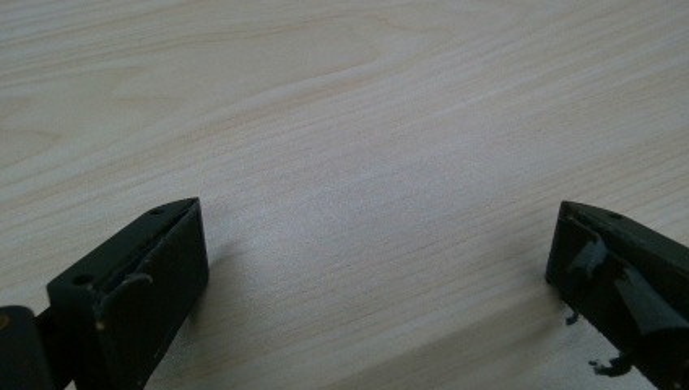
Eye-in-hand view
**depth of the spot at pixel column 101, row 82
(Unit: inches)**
5.1in

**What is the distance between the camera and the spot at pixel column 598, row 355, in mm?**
84mm

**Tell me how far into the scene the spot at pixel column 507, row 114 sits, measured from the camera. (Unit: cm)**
12.1cm

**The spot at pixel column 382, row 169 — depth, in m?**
0.113m

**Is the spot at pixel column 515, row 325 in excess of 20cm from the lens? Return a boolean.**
false

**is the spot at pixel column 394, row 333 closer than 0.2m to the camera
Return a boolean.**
true

